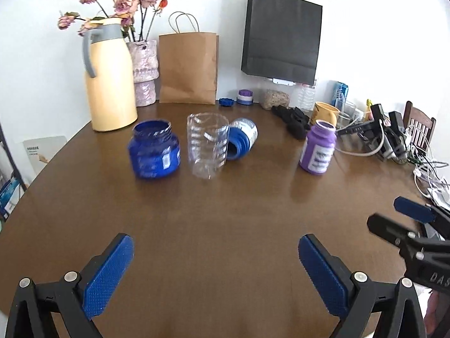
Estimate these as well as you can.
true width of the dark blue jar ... 8.2 centimetres
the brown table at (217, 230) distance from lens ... 24.1 centimetres
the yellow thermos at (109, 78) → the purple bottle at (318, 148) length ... 47.3 centimetres
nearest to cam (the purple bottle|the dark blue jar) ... the dark blue jar
